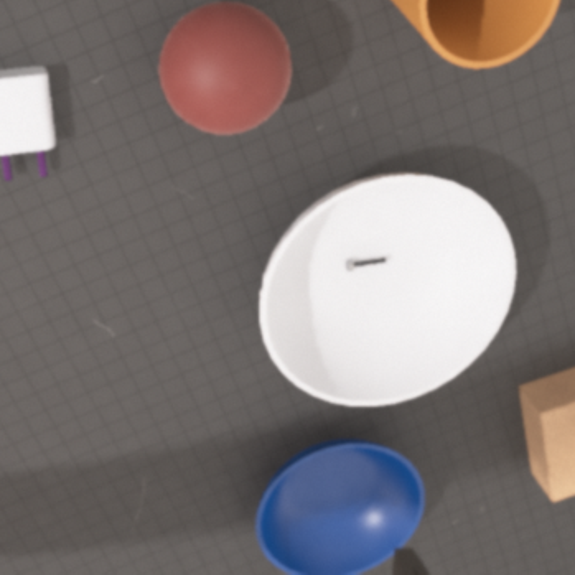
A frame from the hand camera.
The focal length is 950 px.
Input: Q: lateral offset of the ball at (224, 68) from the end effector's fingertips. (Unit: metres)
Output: Estimate: 0.020 metres to the right.
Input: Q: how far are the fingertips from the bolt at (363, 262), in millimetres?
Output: approx 437 millimetres
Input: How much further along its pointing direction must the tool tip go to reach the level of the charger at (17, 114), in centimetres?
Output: 35.5 centimetres more.
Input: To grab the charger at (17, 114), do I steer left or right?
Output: Left, no doubt.
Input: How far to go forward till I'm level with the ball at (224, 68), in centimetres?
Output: Roughly 32.1 centimetres.
